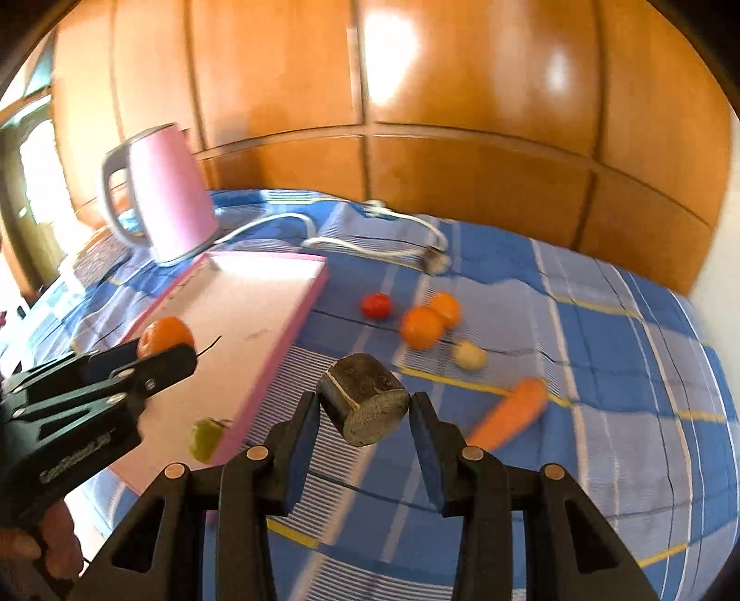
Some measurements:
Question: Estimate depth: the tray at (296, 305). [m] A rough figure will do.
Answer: ~0.26 m

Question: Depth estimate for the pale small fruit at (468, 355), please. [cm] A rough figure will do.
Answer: ~23 cm

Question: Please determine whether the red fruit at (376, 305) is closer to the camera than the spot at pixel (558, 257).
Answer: yes

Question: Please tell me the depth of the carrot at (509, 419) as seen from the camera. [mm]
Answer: ~174 mm

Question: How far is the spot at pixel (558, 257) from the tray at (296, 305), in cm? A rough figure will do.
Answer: ~39 cm

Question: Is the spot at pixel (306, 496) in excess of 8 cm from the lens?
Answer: yes

